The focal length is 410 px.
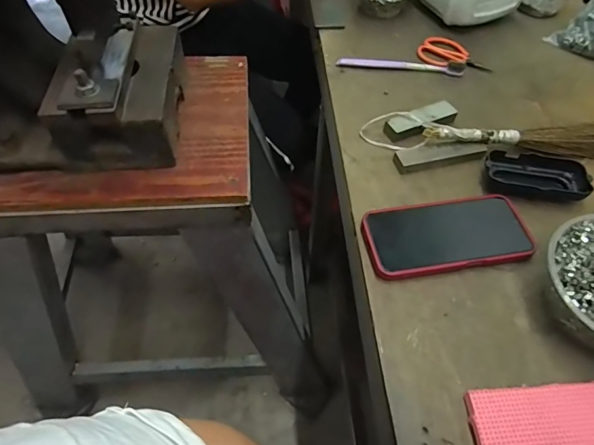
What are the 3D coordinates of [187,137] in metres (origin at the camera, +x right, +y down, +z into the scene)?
(-0.150, -0.116, 0.561)

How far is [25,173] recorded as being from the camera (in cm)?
51.0

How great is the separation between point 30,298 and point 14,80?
491 millimetres

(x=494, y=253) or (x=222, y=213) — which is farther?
(x=222, y=213)

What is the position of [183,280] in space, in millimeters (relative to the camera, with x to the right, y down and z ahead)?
(-321, 164, 1154)

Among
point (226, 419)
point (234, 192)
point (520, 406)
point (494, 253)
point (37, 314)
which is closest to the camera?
point (520, 406)

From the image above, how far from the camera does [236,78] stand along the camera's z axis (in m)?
0.649

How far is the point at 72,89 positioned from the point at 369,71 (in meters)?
0.392

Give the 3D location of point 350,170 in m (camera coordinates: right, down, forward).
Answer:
(0.064, -0.062, 0.491)

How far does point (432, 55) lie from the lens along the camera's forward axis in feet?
2.056

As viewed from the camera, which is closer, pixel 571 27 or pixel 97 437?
pixel 97 437

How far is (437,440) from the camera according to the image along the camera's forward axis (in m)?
0.322

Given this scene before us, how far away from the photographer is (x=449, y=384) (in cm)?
34.6

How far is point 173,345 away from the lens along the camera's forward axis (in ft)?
3.510

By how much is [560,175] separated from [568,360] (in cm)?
22.0

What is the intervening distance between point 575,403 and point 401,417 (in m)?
0.138

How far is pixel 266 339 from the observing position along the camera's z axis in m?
0.807

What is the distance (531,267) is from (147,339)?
92.4 cm

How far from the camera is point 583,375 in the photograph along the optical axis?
0.350 m

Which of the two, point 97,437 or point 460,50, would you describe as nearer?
point 97,437

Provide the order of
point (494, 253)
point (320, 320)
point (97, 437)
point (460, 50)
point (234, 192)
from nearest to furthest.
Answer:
point (97, 437), point (494, 253), point (234, 192), point (460, 50), point (320, 320)

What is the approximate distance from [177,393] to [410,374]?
809mm

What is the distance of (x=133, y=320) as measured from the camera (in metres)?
1.061
